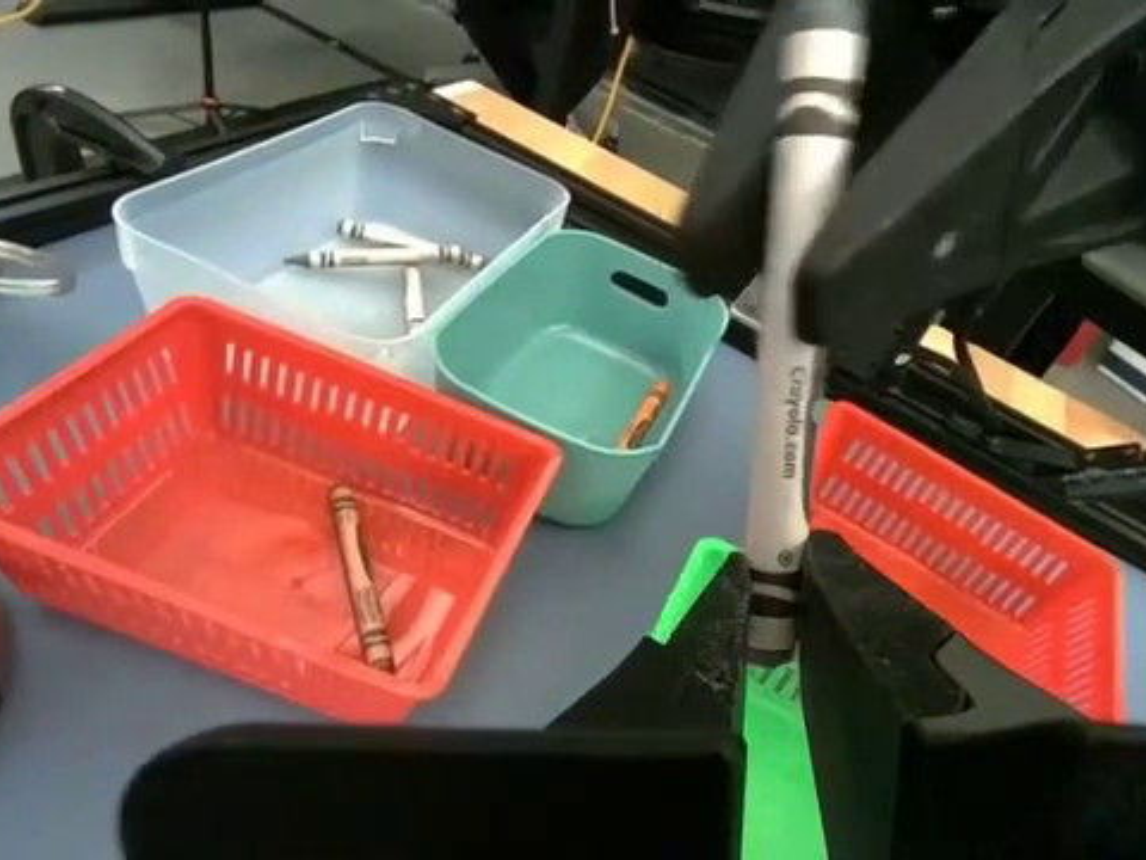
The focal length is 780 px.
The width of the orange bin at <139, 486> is 5.9 inches.
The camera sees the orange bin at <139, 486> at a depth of 10.9 inches.
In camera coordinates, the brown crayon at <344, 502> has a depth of 11.6 inches.
